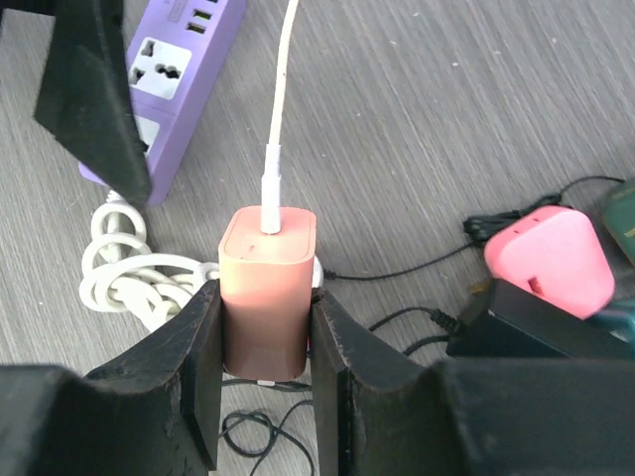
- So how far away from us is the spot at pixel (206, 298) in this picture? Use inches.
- Around 4.8 in.
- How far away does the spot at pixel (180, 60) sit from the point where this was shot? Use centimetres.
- Around 25.8 cm.
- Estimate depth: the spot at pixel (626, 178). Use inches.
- Around 11.0 in.
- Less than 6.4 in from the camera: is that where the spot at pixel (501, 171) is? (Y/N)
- N.
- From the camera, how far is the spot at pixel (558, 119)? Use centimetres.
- Around 28.4 cm.
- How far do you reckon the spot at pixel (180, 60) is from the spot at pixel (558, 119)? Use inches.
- Around 9.4 in.
